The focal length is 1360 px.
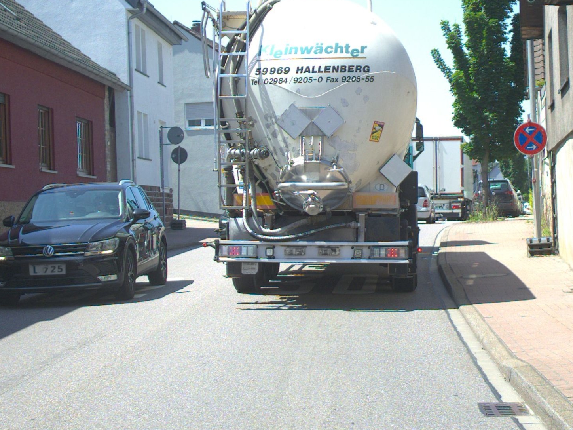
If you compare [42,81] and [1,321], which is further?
[42,81]

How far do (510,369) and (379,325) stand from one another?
12.4 ft

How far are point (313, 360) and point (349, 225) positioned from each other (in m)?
4.80

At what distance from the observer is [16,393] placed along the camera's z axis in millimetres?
9931

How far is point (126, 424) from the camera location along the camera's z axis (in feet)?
28.2

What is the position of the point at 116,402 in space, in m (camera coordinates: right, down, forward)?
(-1.18, 1.30, 9.46)

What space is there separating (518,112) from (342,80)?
99.0ft

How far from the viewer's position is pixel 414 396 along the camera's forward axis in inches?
381

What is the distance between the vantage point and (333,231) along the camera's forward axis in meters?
15.8

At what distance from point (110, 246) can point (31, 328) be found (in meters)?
3.22

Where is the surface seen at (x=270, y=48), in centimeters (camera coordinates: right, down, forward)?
(-19, -193, 1582)

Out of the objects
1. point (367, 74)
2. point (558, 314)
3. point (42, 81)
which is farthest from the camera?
point (42, 81)

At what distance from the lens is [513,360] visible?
11333mm

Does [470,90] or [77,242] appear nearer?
[77,242]

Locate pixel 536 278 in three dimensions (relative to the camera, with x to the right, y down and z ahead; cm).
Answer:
(343, 87, 1861)

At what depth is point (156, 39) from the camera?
4504 centimetres

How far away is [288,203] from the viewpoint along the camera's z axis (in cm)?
1602

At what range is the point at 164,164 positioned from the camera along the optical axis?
4538cm

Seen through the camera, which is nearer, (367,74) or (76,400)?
(76,400)

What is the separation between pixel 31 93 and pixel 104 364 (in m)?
18.5

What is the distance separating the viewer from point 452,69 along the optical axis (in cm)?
4563

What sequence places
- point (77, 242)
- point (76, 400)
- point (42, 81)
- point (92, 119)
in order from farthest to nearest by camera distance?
point (92, 119) → point (42, 81) → point (77, 242) → point (76, 400)

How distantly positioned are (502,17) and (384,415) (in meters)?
36.9
